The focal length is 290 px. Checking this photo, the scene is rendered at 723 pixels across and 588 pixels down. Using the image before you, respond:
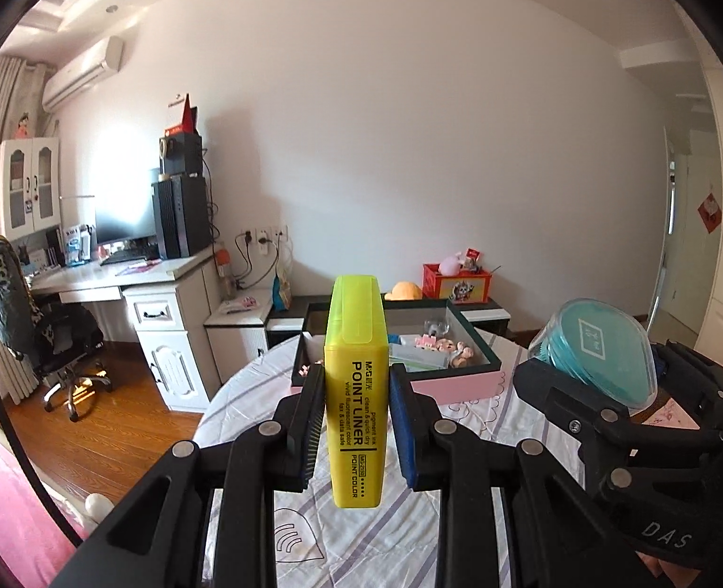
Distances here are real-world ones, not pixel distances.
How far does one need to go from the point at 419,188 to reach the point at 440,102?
52.9 centimetres

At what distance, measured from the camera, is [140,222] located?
3.934 feet

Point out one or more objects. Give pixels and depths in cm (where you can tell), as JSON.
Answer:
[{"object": "white striped cloth", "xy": [361, 530], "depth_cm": 19.9}, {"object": "white desk", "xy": [125, 280], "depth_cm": 92.7}, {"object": "office chair", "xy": [40, 327]}, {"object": "yellow highlighter", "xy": [356, 388], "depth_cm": 11.0}]

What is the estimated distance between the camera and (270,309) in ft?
4.60

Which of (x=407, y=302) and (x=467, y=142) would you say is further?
(x=467, y=142)

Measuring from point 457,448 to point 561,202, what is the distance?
6.852ft

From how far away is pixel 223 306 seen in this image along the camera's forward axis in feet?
4.20

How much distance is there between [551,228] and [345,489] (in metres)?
2.03

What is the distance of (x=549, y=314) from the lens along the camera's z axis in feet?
5.96

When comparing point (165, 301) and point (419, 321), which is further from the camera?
point (165, 301)

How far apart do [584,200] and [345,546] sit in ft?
7.51

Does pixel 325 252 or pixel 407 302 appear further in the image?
pixel 325 252

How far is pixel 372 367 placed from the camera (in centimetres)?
11.1

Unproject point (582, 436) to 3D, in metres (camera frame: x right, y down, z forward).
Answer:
(0.078, 0.049, 0.070)

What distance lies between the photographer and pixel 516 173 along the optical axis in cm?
146.8

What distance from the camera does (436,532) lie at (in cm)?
19.2

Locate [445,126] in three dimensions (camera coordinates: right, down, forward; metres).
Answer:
(0.463, -0.913, 1.356)

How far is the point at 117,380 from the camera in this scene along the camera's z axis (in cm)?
130.9
